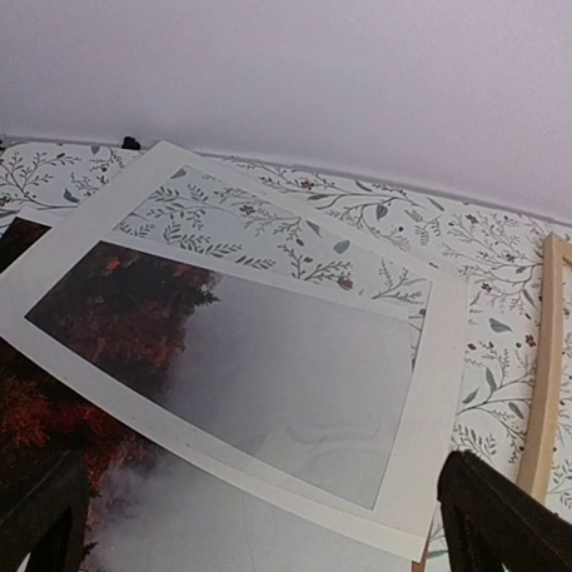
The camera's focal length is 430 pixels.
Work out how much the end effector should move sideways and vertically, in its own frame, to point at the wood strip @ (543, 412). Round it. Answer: right: 0.26 metres; down: 0.18 metres
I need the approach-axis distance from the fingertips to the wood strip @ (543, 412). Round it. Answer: 0.17 metres
